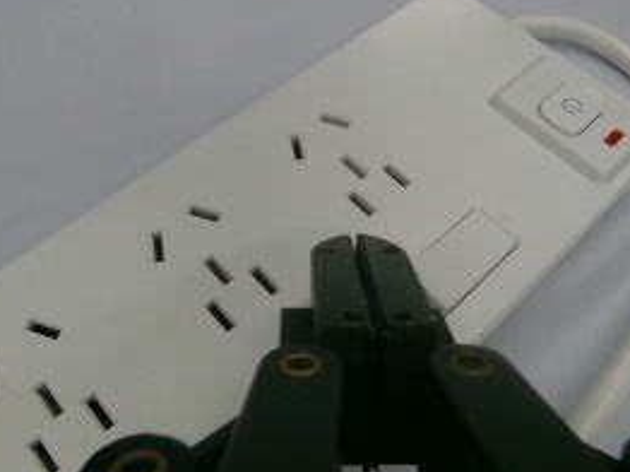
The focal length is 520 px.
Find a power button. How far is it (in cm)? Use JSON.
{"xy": [571, 109], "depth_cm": 14.2}
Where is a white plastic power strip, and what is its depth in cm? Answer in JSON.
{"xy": [443, 143], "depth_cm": 13.9}
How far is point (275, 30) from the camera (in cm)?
19.3
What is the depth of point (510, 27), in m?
0.160
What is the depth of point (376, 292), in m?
0.086
